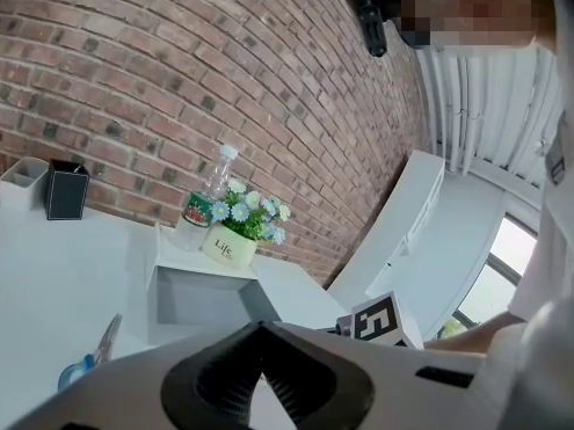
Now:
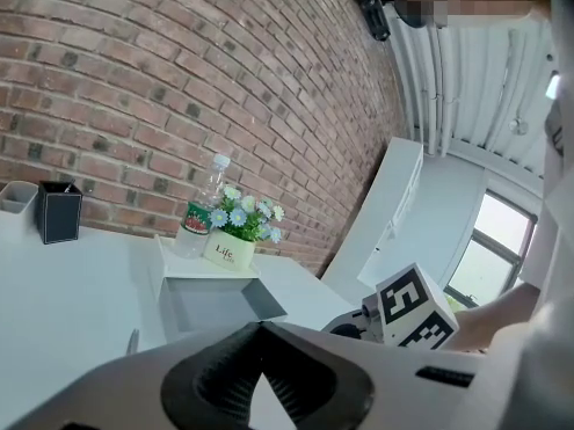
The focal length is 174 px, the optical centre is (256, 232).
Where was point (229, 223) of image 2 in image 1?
[230, 217]
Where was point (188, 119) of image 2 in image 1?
[203, 112]
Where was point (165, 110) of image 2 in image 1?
[180, 101]
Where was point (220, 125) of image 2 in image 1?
[235, 120]
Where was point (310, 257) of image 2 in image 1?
[318, 266]
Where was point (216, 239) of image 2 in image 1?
[216, 233]
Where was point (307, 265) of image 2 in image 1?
[315, 274]
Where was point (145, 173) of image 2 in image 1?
[155, 161]
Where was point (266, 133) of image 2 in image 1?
[282, 133]
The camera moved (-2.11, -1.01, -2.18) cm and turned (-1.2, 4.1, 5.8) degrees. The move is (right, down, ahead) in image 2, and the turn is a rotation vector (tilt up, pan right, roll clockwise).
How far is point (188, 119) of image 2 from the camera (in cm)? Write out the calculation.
In image 1: (203, 112)
Lens distortion: too large to triangulate
Depth by eye ~ 42.9 cm
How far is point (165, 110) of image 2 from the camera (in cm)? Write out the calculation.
In image 1: (180, 101)
Lens distortion: too large to triangulate
Depth by eye ~ 38.3 cm
